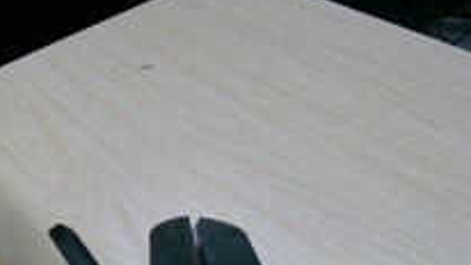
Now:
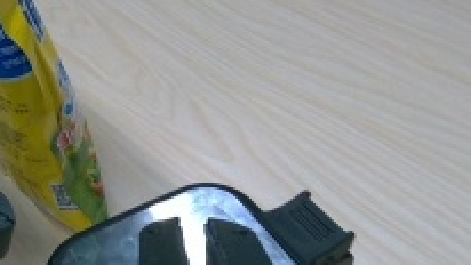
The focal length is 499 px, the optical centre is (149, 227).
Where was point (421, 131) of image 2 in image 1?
[334, 224]
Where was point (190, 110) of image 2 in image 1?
[115, 209]
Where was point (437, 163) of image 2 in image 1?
[347, 259]
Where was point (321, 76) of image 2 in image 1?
[242, 165]
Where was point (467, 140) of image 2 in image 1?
[377, 232]
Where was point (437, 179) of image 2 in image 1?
out of view
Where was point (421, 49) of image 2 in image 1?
[339, 130]
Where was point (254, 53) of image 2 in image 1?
[180, 141]
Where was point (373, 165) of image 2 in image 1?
out of view
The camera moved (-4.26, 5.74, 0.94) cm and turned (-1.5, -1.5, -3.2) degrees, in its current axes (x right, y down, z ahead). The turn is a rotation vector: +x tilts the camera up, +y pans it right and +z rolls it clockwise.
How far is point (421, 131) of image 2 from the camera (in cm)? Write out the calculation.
Match in image 1: (334, 224)
Lens distortion: small
Corrected for the turn = (334, 224) rotated by (1.5, 1.5, 3.2) degrees = (349, 222)
Shift in y = 222 - 131 = 91 px
Pixels from centre = 222 - 227 = -5 px
Depth = (focal length * move down - pixels from centre * move ahead) / shift = (499 * 5.74 - (-5) * 0.94) / 91 = (2864.26 - (-4.7)) / 91 = 2868.96 / 91 = 31.5 cm
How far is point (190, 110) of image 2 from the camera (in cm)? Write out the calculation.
Match in image 1: (115, 209)
Lens distortion: small
Corrected for the turn = (115, 209) rotated by (1.5, 1.5, 3.2) degrees = (129, 194)
Shift in y = 194 - 110 = 84 px
Pixels from centre = 194 - 227 = -33 px
Depth = (focal length * move down - pixels from centre * move ahead) / shift = (499 * 5.74 - (-33) * 0.94) / 84 = (2864.26 - (-31.02)) / 84 = 2895.28 / 84 = 34.5 cm
